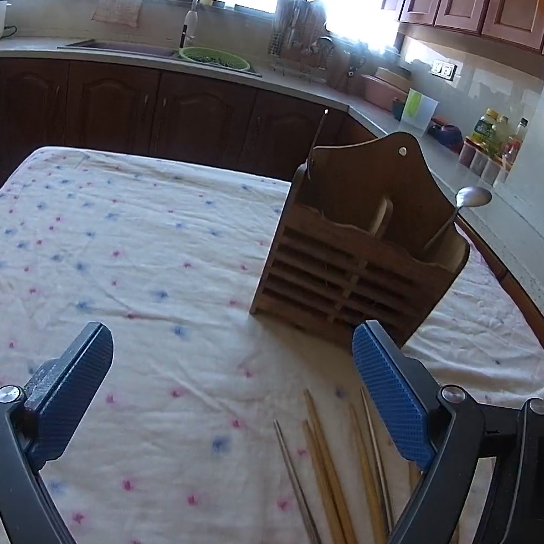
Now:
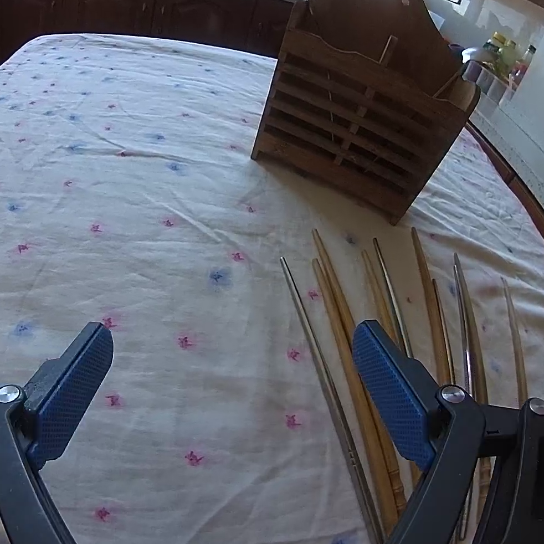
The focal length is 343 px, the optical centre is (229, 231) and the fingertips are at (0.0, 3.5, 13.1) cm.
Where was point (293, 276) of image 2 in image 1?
[285, 437]
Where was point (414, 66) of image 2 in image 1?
[409, 220]
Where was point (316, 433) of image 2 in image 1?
out of view
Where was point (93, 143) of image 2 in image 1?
[101, 301]
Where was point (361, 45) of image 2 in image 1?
[358, 202]
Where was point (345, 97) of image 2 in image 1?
[339, 266]
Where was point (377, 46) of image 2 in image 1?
[373, 203]
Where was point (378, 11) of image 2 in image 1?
[376, 167]
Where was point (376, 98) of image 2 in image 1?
[369, 268]
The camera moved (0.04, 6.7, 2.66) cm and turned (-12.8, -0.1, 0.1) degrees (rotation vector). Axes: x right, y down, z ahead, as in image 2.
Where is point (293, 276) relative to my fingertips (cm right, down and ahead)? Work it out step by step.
Same point in image 1: (285, 437)
Lens distortion: too large to triangulate
Depth ~ 20.5 cm
Right of the camera = (x - centre x) * depth / focal length = (293 - 229) * 20.5 / 343 = 3.8 cm
Down from the camera = (y - centre y) * depth / focal length = (276 - 231) * 20.5 / 343 = 2.7 cm
Offset = (right, down, depth) - fingertips = (3.8, 2.7, 20.5) - (0.0, 3.5, 13.1) = (3.8, -0.8, 7.4) cm
Would closing now pinch that exact spot? no
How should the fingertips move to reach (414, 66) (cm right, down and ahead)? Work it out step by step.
Same point in image 1: (409, 220)
Lens distortion: too large to triangulate
Depth ~ 23.0 cm
Right of the camera ~ 15.4 cm
Down from the camera ~ -13.7 cm
Offset = (right, down, depth) - fingertips = (15.4, -13.7, 23.0) - (0.0, 3.5, 13.1) = (15.4, -17.2, 9.9) cm
Would closing now pinch that exact spot? no
